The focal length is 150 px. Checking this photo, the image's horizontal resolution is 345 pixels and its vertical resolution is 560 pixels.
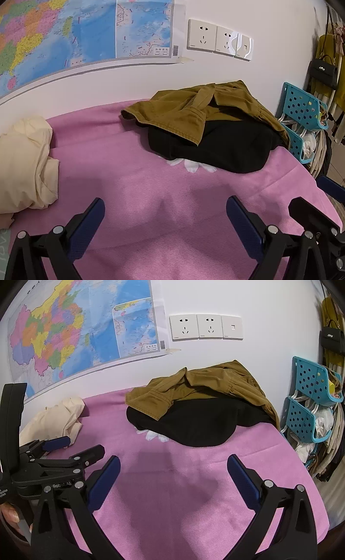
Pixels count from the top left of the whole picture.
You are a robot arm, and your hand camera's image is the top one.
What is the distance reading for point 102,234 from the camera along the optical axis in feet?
0.414

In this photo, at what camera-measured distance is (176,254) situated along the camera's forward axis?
4.71 inches

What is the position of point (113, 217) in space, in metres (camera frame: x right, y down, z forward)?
(-0.068, 0.088, 0.145)

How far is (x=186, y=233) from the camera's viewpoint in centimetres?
14.0

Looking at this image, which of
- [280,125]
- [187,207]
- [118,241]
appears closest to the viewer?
[118,241]

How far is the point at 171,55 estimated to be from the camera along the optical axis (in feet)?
0.945

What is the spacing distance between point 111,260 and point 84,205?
0.078m

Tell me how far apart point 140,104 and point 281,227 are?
31.0cm

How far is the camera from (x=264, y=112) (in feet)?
0.903

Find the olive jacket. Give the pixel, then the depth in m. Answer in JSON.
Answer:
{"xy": [195, 110], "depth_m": 0.229}

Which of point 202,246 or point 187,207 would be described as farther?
point 187,207

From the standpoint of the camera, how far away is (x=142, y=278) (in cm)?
9.3

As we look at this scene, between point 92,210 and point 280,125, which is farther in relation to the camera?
point 280,125

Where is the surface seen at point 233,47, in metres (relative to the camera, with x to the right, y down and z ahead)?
(0.168, -0.256, 0.327)

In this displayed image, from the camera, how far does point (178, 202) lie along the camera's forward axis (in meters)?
0.172

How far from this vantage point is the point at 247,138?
0.254 m

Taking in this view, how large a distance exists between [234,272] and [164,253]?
0.080 m

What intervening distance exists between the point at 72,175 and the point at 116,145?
92mm
